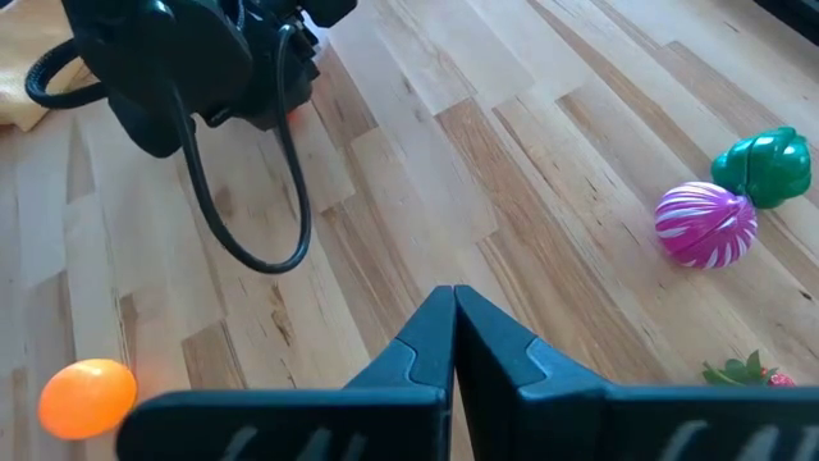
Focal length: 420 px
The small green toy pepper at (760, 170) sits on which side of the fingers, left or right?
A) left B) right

B

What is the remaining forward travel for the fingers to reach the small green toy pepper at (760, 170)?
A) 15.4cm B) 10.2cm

A

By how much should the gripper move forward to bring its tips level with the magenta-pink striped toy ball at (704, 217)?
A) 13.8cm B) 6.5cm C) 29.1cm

A

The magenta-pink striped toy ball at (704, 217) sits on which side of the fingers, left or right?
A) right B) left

A

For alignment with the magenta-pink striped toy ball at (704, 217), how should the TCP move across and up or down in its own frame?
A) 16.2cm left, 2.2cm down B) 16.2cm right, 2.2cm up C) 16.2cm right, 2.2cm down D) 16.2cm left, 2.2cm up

C

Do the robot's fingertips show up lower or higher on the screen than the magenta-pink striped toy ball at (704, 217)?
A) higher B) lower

B

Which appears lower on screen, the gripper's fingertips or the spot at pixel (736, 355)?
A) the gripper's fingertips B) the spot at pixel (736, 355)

B

